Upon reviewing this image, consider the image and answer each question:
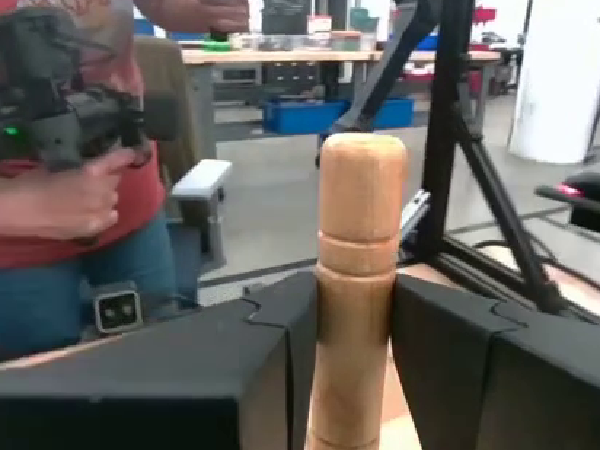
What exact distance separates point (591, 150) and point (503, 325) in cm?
477.7

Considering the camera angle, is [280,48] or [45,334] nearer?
[45,334]

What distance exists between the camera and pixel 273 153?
14.098 ft

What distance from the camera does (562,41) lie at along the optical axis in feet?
12.256

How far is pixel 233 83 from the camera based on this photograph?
11.891 feet

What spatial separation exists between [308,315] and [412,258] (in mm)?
652

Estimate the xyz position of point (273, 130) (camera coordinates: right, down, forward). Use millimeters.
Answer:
(-190, -677, 3363)

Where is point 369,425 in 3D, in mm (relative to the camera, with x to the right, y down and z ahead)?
(16, 46, 110)

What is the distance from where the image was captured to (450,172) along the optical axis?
2.109 feet

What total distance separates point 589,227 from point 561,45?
12.153 feet

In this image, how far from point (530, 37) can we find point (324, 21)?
1823 mm

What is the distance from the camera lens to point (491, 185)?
0.564 metres

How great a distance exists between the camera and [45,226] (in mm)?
441

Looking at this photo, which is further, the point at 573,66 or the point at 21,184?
the point at 573,66

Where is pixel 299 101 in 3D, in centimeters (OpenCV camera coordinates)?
(-0.3, -90.8, 344.1)

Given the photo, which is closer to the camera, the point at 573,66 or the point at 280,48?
the point at 280,48

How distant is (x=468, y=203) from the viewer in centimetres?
320.4

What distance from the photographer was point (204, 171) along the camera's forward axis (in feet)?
4.199

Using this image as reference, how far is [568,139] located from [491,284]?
395.3cm

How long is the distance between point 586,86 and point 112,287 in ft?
13.970

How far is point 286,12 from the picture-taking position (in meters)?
3.627

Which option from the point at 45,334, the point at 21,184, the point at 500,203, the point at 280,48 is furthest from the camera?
the point at 280,48

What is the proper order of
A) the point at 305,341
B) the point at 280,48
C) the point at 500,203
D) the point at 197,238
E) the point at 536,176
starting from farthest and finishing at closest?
1. the point at 536,176
2. the point at 280,48
3. the point at 197,238
4. the point at 500,203
5. the point at 305,341
